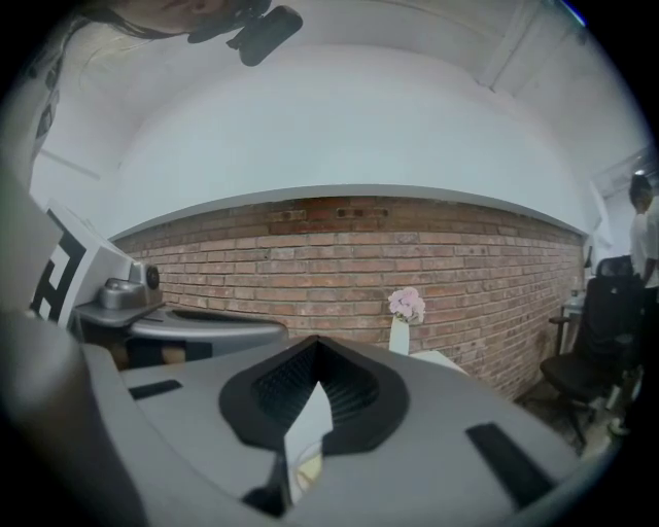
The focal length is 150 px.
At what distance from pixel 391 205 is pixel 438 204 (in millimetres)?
237

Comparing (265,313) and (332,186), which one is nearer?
(332,186)

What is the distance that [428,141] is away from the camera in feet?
1.644

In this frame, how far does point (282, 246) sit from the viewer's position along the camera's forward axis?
64.8cm

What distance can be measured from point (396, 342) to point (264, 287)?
57.2 cm

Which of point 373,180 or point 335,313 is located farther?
point 335,313

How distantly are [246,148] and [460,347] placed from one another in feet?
4.350

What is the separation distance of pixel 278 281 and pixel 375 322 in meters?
0.435

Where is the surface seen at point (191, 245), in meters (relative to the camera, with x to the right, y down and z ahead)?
(-0.734, -0.092, 0.687)

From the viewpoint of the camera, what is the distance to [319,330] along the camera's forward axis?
60.8 cm

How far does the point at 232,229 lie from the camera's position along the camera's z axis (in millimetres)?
672

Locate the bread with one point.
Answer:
[307, 472]

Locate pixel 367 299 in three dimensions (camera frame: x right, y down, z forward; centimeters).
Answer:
(16.4, 14.8, 60.5)

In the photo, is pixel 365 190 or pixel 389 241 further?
pixel 389 241

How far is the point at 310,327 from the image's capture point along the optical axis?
61.2 cm

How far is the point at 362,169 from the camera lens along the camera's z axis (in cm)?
50.7

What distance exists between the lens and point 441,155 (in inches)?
19.38

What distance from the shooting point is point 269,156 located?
20.86 inches
